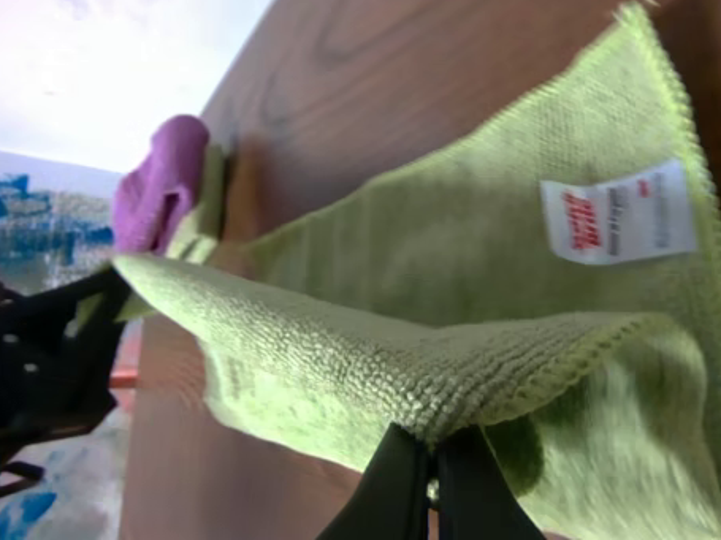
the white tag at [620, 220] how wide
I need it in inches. Maybe 0.8 inches.
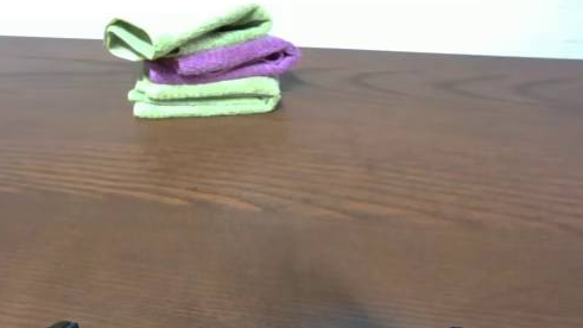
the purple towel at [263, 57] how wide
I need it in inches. Maybe 1.2 inches.
